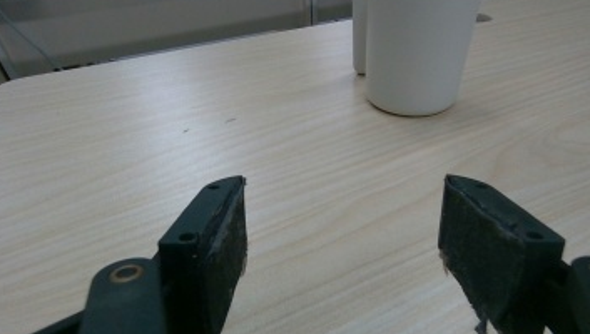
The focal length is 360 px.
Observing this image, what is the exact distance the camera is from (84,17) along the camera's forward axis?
4.376ft

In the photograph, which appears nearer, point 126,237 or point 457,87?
point 126,237

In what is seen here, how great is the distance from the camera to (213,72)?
359 mm

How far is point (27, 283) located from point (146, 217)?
54mm

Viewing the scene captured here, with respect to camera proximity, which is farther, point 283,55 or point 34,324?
point 283,55

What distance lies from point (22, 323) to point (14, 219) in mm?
75

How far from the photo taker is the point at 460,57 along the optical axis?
23.5cm

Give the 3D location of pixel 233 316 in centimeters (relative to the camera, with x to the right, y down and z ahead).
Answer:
(-2.4, 5.8, 14.1)

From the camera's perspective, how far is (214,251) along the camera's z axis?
0.075 meters

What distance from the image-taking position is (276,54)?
15.38 inches

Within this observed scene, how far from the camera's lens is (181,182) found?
21.4cm

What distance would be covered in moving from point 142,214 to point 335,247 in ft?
0.337

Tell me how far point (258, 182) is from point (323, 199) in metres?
0.040

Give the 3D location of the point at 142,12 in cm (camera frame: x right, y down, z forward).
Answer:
(-56.5, -57.6, 139.5)

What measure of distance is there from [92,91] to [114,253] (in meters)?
0.221

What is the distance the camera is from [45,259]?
0.567 ft

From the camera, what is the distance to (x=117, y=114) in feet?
0.966

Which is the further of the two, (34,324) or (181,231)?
(34,324)

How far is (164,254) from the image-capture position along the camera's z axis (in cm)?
6.9

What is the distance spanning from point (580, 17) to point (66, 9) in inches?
57.97

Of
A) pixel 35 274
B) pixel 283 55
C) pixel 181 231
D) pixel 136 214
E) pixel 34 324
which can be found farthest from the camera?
pixel 283 55

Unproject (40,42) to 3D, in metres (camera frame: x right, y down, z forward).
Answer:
(-0.885, -0.434, 1.324)

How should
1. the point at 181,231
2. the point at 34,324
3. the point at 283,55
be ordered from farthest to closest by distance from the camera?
the point at 283,55 → the point at 34,324 → the point at 181,231
